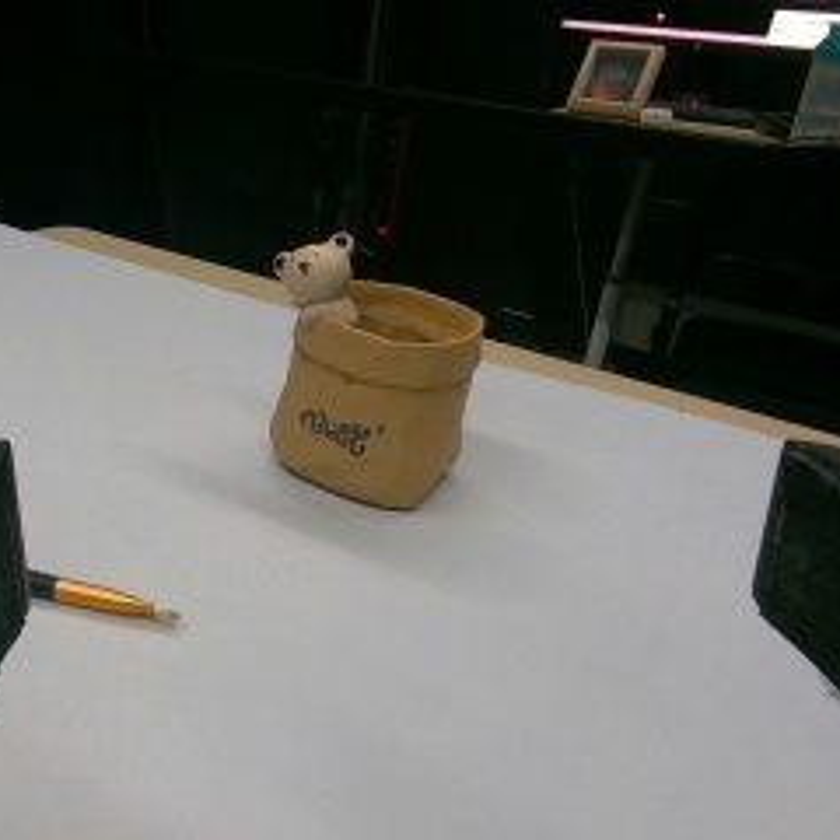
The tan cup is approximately 7.1 centimeters in width.
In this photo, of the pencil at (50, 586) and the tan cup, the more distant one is the tan cup.
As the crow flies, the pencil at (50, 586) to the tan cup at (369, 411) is 13.3 centimeters.
